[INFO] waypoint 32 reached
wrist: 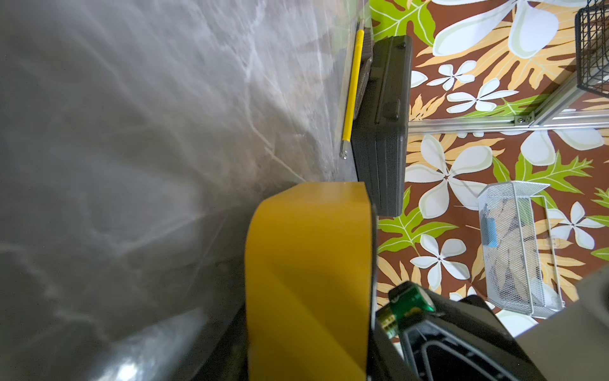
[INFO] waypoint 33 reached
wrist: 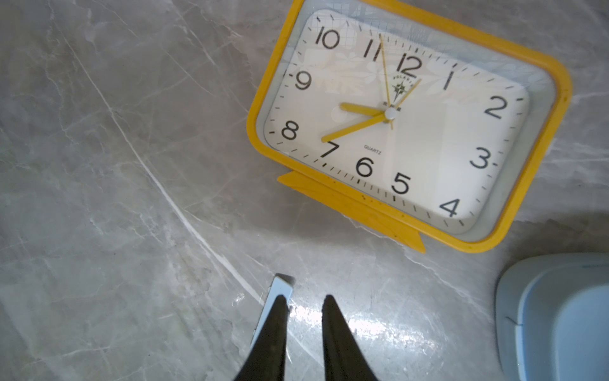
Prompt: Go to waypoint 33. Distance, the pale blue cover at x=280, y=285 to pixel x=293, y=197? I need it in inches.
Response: 2.5 inches or so.

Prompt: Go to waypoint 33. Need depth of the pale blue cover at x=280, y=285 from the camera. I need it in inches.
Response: The depth is 6.3 inches.

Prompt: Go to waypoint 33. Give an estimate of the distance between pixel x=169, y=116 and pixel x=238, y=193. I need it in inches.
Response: It comes to 3.2 inches.

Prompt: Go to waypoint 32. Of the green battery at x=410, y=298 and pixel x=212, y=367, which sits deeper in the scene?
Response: I think the green battery at x=410, y=298.

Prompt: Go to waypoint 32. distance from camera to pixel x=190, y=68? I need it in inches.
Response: It's roughly 2.8 inches from the lens.

